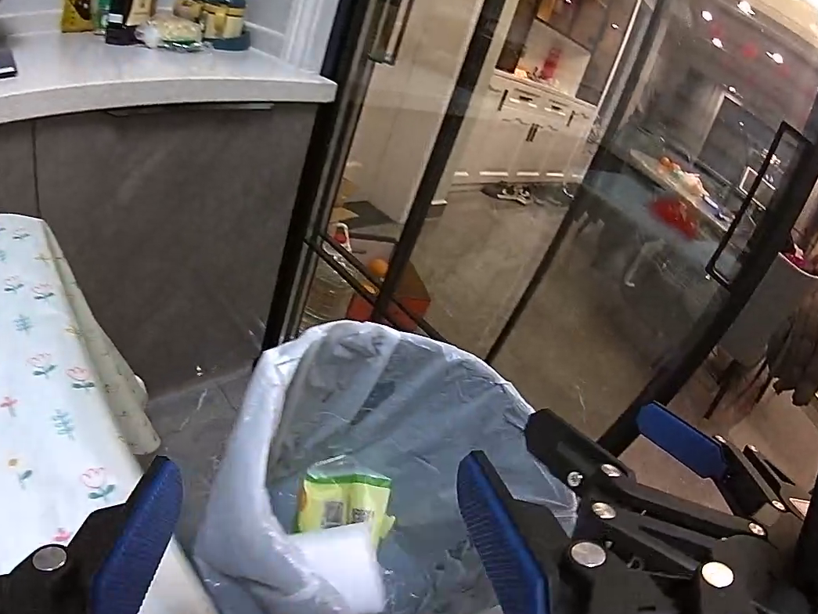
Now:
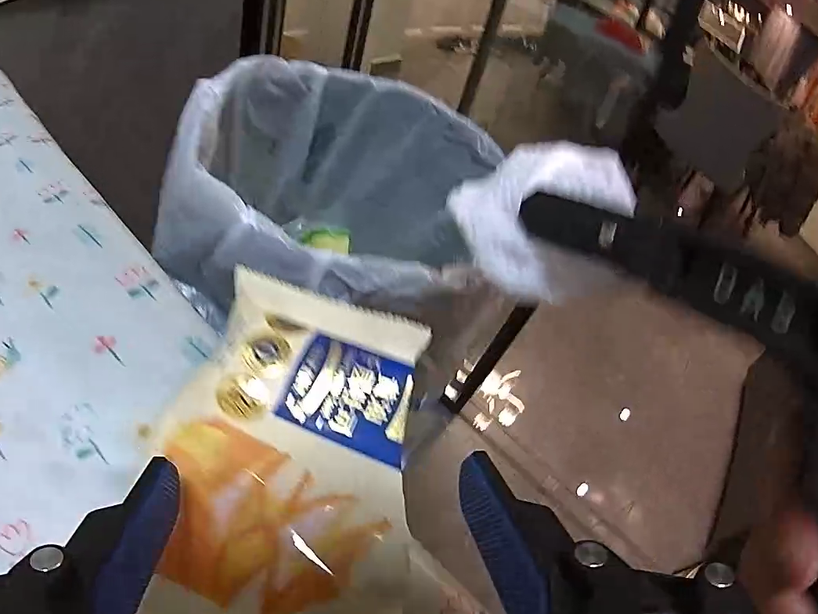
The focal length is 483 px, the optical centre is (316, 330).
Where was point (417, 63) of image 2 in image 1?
[460, 206]
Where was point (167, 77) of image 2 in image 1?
[218, 222]
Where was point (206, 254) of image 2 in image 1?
[258, 583]
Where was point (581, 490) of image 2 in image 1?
out of view
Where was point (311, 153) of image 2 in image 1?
[365, 403]
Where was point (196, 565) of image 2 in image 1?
out of view
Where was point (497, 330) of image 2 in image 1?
hidden
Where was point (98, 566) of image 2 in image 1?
on the gripper
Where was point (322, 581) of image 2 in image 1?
out of view
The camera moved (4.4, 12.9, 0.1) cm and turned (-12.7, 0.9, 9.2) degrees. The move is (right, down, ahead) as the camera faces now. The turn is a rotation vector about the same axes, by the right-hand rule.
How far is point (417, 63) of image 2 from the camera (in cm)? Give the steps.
In image 1: (460, 206)
Lens distortion: too large to triangulate
Depth ≈ 225.9 cm
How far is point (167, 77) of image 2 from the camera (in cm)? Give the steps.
In image 1: (218, 222)
Lens distortion: too large to triangulate
Depth ≈ 80.9 cm
